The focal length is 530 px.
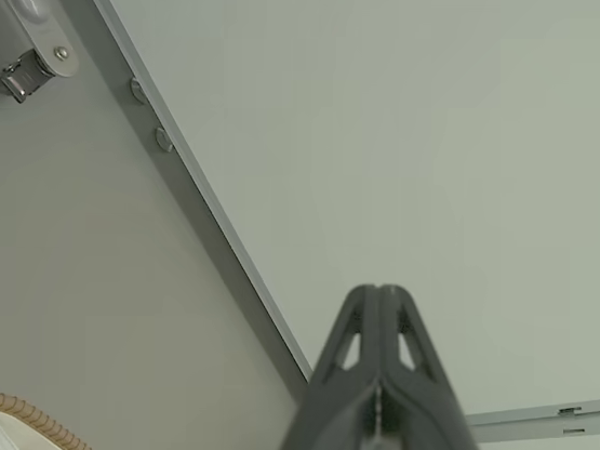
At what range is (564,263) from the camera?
0.68 metres

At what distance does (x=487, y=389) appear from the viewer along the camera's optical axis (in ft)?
2.61

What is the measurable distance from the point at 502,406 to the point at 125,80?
0.74 meters

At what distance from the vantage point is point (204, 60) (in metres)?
0.72

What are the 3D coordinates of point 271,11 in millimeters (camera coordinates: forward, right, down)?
(671, -30, -249)

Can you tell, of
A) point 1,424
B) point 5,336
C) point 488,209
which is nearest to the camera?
point 1,424

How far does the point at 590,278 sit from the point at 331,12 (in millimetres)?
475

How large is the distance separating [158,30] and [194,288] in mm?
357

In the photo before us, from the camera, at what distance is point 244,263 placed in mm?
825

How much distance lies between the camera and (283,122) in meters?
0.72

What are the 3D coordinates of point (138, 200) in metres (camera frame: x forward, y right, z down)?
(0.798, -0.228, -0.032)

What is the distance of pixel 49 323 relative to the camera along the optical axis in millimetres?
599

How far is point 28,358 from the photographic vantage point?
56.1cm

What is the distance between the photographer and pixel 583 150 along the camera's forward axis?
61.2 cm

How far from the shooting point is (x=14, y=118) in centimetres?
66.1

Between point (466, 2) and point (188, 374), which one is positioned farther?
point (188, 374)

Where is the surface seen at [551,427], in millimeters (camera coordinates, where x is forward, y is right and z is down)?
(792, 419, 333)

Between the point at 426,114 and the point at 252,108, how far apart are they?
0.737ft

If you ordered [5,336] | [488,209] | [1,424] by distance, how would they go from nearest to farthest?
[1,424], [5,336], [488,209]

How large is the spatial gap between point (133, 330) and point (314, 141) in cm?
34.2

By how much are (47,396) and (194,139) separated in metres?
0.38

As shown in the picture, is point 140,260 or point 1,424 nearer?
point 1,424
